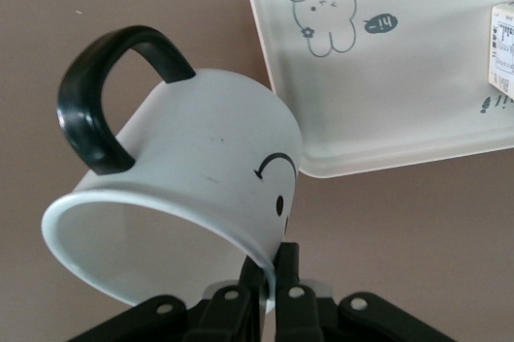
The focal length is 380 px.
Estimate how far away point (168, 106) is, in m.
0.151
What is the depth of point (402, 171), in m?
0.387
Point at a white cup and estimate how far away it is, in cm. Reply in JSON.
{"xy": [162, 220], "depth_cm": 19.3}
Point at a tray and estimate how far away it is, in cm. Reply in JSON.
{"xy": [373, 12], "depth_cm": 31.7}
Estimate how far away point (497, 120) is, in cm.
36.1
